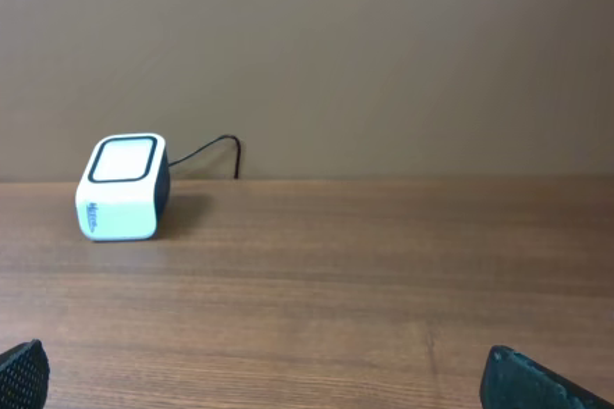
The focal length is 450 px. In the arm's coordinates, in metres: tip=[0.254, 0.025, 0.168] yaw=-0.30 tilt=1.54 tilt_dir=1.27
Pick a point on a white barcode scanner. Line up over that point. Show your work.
White barcode scanner: pixel (124, 182)
Where the gripper would land: below the picture
Offset right in the picture ≈ -0.165 m
Offset up in the picture ≈ 0.380 m
Picture right, in the arm's axes = (cos(yaw), sin(yaw)) = (cos(-0.30), sin(-0.30)) = (0.955, -0.296)
Picture up, in the arm's axes = (-sin(yaw), cos(yaw)) = (0.296, 0.955)
Move = offset right · picture right + offset up · picture up = -0.165 · (0.955, -0.296) + 0.380 · (0.296, 0.955) = (-0.045, 0.412) m
New position = tip + move = (0.254, 0.025) + (-0.045, 0.412) = (0.209, 0.437) m
Length of the move = √((-0.045)² + 0.412²) = 0.414 m
Already lined up (within 0.02 m)? 0.414 ≥ 0.02, so no
